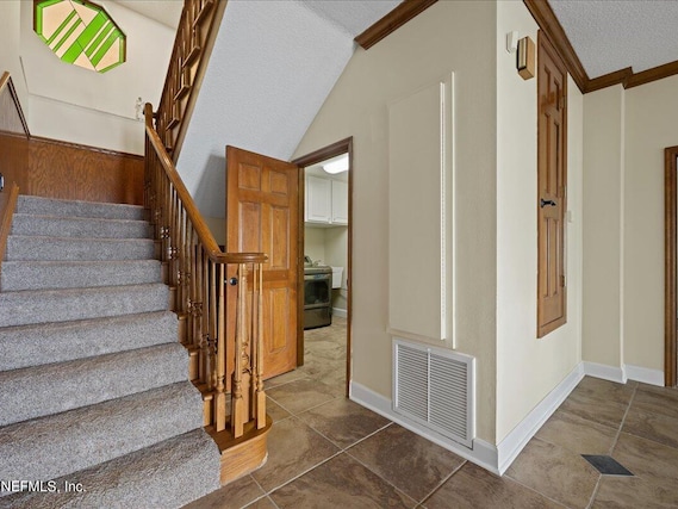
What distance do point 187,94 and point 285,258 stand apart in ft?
5.06

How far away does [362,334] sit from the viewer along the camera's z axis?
2.38m

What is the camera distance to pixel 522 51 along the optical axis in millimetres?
1739

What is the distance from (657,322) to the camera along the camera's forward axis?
2.74m

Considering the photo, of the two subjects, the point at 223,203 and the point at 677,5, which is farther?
the point at 223,203

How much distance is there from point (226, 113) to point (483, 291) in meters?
2.25

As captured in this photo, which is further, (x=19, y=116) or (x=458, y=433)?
(x=19, y=116)

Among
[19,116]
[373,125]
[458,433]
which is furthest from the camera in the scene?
[19,116]

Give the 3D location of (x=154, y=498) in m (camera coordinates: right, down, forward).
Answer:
(-0.76, 1.01, 1.29)

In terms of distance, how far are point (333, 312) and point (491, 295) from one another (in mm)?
4086

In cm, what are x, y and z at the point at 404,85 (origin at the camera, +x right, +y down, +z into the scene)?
(43, -111, 210)

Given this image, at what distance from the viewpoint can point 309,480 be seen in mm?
1555

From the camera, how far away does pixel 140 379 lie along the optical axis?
5.39ft

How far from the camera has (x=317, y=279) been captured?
4.80m

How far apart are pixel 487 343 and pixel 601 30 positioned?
232 cm

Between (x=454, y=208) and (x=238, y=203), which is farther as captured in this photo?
(x=238, y=203)

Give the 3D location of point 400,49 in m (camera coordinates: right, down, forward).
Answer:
(0.41, -1.37, 2.13)

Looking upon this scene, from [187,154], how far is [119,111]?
2004 mm

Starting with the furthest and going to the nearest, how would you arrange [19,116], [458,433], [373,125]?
[19,116]
[373,125]
[458,433]

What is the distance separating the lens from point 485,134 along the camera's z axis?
1.70 meters

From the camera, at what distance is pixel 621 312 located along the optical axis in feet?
9.29

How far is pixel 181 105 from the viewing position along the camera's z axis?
2.59 m

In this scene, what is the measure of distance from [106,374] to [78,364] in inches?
7.2
